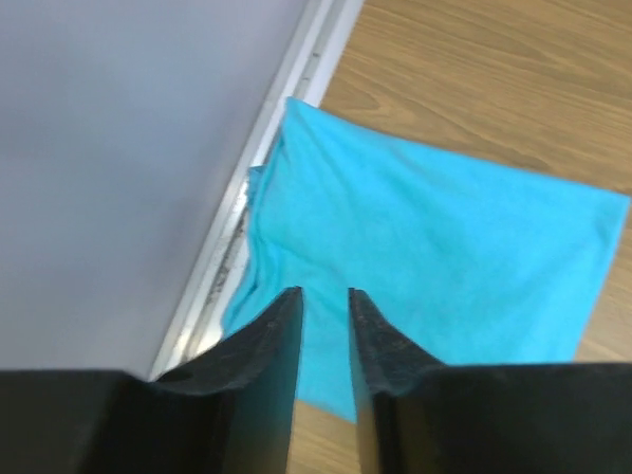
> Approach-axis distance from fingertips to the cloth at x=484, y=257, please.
10.1 cm
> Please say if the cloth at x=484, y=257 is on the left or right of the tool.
Right
